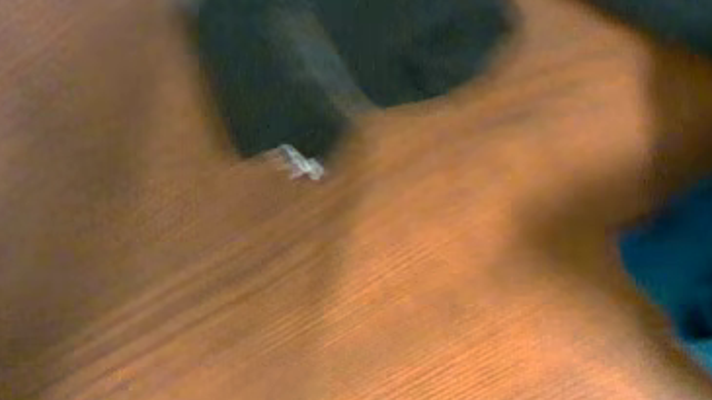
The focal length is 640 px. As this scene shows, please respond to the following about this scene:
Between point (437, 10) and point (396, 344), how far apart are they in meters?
0.144

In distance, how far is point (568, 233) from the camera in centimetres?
26.4

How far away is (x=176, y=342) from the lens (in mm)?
322

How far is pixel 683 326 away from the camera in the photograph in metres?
0.179

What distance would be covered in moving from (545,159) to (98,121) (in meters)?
0.231

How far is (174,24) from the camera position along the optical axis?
34.3 centimetres

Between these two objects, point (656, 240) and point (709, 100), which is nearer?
point (656, 240)

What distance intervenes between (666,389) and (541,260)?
0.074 metres

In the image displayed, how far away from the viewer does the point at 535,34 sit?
0.279 meters

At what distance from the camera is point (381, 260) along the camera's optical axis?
0.956 feet

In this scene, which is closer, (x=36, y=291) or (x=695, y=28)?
(x=695, y=28)

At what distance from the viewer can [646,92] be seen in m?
0.260

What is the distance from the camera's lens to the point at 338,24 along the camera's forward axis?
25.3 centimetres

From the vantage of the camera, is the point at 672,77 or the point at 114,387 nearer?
the point at 672,77

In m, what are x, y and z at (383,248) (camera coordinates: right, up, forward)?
(0.013, -0.022, 0.292)

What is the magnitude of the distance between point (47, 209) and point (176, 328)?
0.099 m

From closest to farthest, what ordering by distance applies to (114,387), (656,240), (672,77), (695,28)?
(656,240) < (695,28) < (672,77) < (114,387)

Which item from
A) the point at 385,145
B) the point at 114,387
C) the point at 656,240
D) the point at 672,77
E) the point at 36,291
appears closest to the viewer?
the point at 656,240

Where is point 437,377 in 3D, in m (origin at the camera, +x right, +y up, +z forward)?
(0.037, -0.079, 0.276)

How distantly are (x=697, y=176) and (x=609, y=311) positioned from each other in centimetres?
6.8

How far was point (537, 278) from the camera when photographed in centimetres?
26.6

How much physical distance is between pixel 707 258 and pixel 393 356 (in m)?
0.147

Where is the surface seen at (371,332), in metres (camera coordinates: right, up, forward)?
(0.008, -0.060, 0.289)
